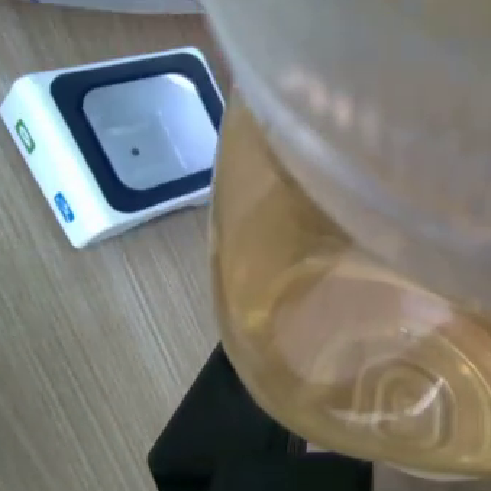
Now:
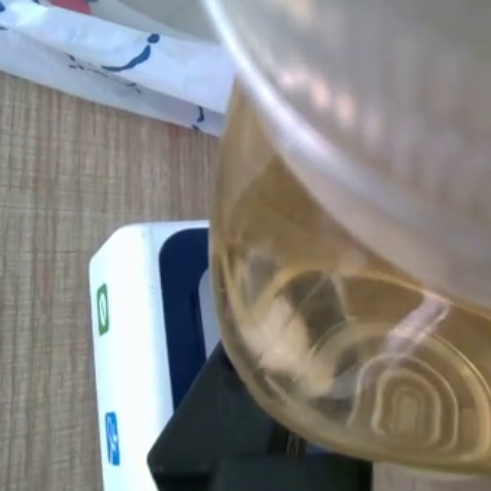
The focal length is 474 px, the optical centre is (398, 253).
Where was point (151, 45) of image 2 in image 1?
out of view
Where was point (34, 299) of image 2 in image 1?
out of view
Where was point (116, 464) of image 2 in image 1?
[72, 219]
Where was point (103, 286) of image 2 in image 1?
[19, 121]
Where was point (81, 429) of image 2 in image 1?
[42, 212]
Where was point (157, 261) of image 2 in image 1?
[50, 98]
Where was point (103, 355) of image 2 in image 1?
[38, 164]
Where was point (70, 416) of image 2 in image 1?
[31, 206]
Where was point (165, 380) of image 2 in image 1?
[83, 164]
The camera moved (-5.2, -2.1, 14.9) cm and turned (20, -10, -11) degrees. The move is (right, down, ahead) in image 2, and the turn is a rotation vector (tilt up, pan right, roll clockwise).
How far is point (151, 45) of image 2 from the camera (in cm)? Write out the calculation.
Match in image 1: out of view, so can't triangulate
Depth ≈ 16.5 cm
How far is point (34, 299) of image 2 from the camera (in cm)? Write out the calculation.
Match in image 1: out of view, so can't triangulate
Depth ≈ 18.0 cm
